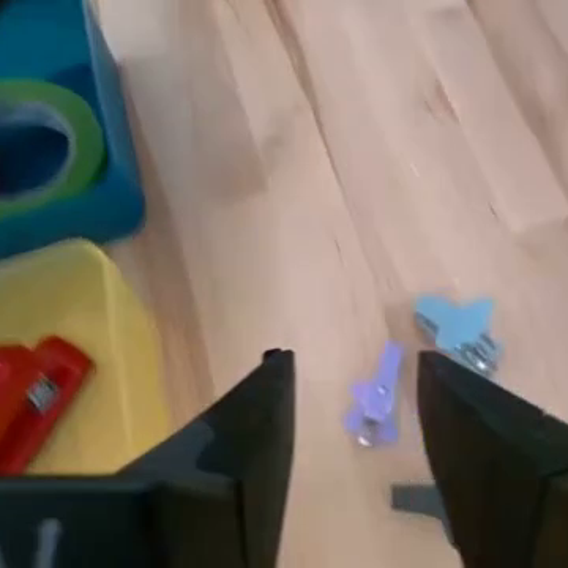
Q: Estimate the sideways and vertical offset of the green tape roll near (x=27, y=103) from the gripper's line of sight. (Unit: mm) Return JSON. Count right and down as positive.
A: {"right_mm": -209, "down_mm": -57}
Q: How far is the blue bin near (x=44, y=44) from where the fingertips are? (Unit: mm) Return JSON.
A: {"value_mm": 397}
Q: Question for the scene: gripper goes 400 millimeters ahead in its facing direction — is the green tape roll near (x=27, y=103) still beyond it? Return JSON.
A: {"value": false}
